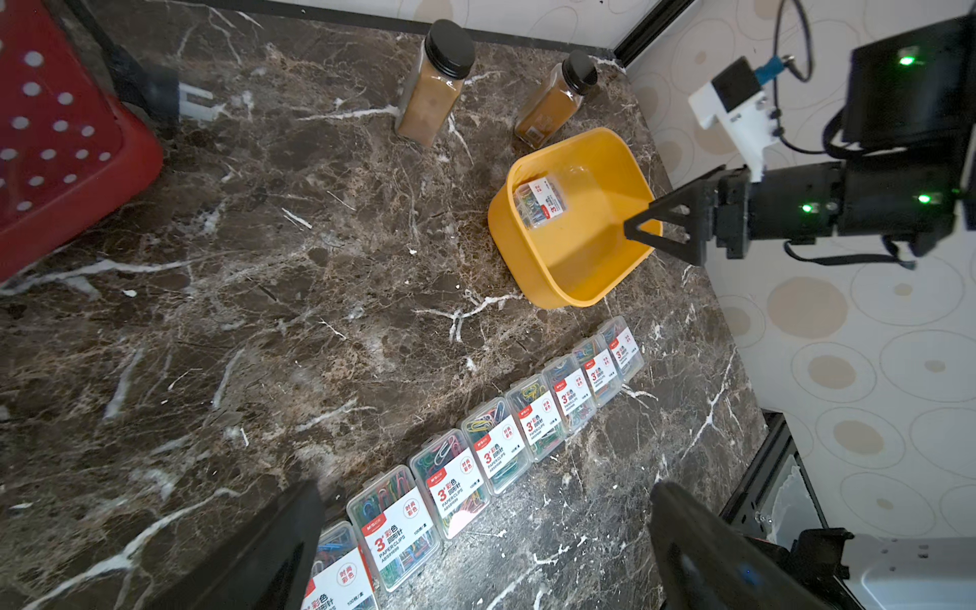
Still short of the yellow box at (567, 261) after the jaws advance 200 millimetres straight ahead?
yep

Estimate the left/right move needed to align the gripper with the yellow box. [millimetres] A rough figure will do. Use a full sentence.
Taken left-right from the claw, the yellow box is located 109 millimetres to the right.

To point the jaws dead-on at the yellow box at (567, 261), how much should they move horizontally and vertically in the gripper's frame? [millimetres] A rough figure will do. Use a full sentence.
Aligning the claw with the yellow box at (567, 261) in the gripper frame takes 109 millimetres to the right and 66 millimetres down.

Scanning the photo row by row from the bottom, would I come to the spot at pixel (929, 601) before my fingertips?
Yep.

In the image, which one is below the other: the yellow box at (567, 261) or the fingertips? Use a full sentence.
In the image, the fingertips are below the yellow box at (567, 261).

